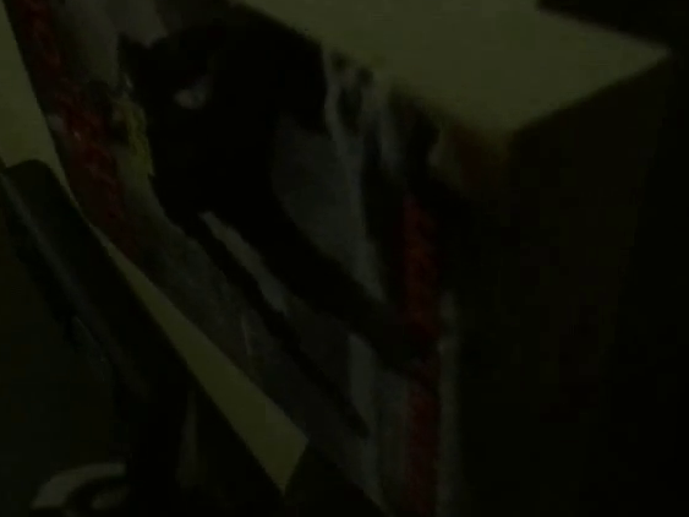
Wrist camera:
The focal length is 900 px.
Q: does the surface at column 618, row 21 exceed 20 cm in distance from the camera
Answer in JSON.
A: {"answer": false}
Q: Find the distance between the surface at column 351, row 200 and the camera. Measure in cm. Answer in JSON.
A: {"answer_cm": 14.8}
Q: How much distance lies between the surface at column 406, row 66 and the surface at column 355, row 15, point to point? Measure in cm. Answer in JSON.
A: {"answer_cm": 1.8}
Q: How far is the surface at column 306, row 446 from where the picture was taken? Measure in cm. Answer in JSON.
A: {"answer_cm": 30.0}
